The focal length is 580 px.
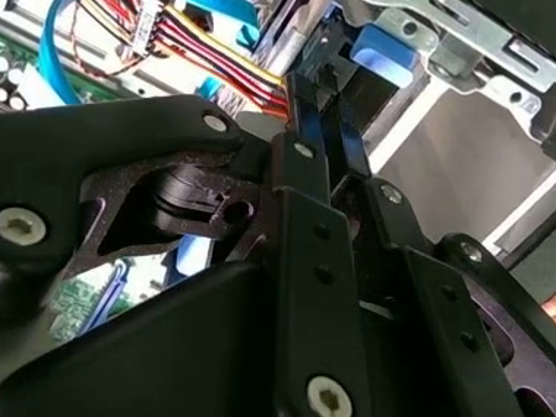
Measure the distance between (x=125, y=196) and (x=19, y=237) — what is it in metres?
0.030

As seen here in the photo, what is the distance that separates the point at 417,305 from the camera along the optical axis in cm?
9.3

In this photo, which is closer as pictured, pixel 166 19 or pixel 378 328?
pixel 378 328

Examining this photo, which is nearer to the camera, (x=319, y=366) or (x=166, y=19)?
(x=319, y=366)

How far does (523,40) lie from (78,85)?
0.241 m

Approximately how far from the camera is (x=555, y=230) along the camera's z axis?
0.535ft

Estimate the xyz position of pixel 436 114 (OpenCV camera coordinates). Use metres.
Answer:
(0.078, -0.046, 0.282)

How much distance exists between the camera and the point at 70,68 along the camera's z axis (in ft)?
1.001

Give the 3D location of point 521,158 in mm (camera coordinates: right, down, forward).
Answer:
(83, -17, 196)

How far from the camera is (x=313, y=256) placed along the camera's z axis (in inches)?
3.44

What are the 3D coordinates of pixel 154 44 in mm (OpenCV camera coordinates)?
(-31, -42, 143)

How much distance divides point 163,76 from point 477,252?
0.751 feet

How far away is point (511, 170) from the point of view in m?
0.199

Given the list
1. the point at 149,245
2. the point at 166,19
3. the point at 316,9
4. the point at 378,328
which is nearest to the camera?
the point at 378,328

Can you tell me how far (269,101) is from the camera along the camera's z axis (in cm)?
15.7

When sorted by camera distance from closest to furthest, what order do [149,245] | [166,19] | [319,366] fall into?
[319,366] < [149,245] < [166,19]

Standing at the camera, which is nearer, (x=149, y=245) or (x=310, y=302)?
(x=310, y=302)

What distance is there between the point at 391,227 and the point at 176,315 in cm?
5.4

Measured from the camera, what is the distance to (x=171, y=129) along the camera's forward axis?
10.1 cm

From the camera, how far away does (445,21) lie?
13.2 centimetres

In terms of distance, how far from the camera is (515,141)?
0.207 m

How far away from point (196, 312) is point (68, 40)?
26.4 centimetres

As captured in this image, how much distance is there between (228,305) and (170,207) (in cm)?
3.4
